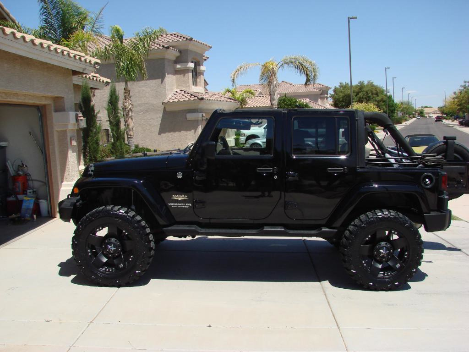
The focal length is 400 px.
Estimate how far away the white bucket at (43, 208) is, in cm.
885.2
